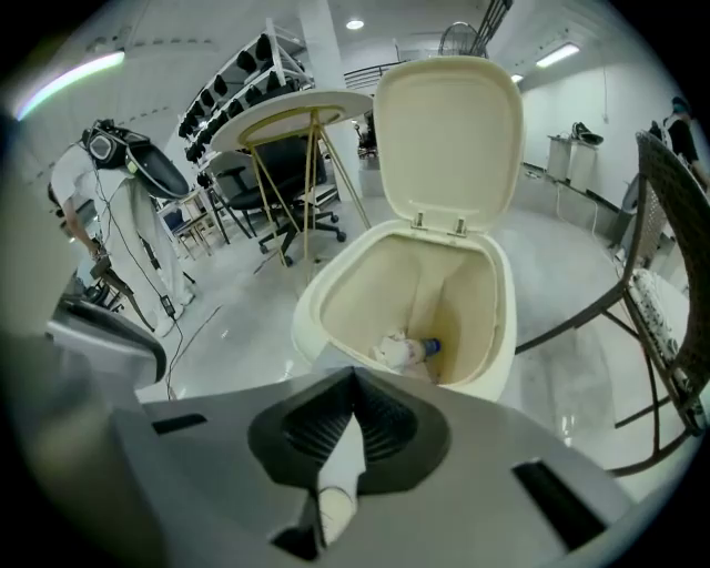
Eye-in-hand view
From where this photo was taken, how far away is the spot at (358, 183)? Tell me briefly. That's 67 inches.
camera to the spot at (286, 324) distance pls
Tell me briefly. That's 27 inches.
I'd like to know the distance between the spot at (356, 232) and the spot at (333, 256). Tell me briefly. Somewhere around 12 inches.
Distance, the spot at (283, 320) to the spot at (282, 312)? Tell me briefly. Just about 2 inches.
